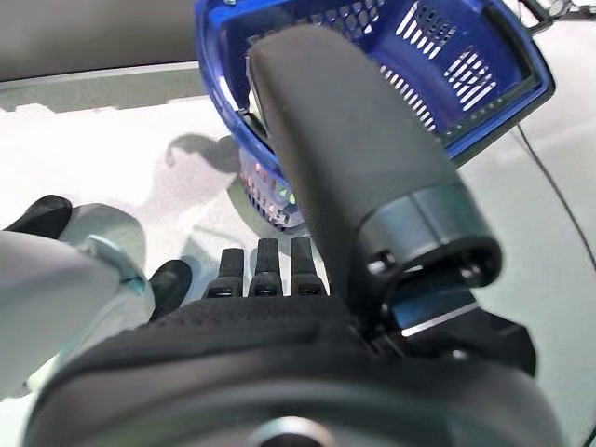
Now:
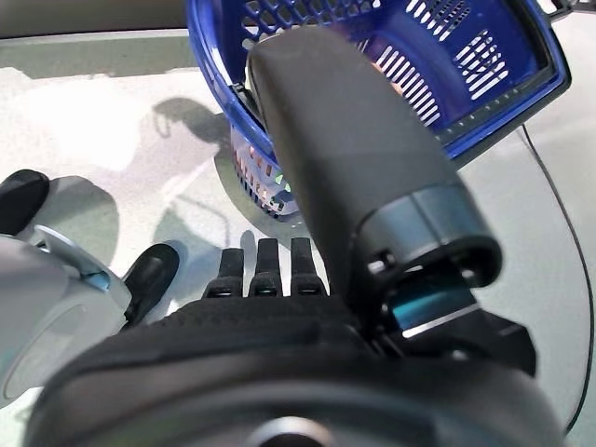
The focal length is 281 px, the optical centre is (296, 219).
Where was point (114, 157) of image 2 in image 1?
[131, 181]
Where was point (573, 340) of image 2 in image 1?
[590, 343]
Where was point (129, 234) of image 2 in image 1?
[146, 251]
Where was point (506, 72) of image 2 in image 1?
[494, 83]
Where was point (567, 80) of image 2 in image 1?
[551, 87]
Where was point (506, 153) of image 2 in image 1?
[506, 159]
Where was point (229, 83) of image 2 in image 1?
[235, 108]
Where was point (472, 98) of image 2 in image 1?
[464, 109]
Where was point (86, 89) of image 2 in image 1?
[104, 120]
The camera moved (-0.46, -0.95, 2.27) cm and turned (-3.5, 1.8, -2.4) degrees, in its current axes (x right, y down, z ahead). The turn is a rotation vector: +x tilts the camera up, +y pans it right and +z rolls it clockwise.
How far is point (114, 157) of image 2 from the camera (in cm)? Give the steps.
Same point in image 1: (131, 181)
Lens distortion: small
Corrected for the turn = (131, 181) rotated by (3.5, -1.8, 2.4) degrees = (119, 155)
Shift in x = 119 - 114 = 5 px, too small to triangulate
Depth ≈ 50.8 cm
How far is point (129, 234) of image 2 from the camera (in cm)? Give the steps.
Same point in image 1: (146, 251)
Lens distortion: small
Corrected for the turn = (146, 251) rotated by (3.5, -1.8, 2.4) degrees = (134, 228)
Shift in y = 228 - 234 = -6 px, too small to triangulate
Depth ≈ 48.6 cm
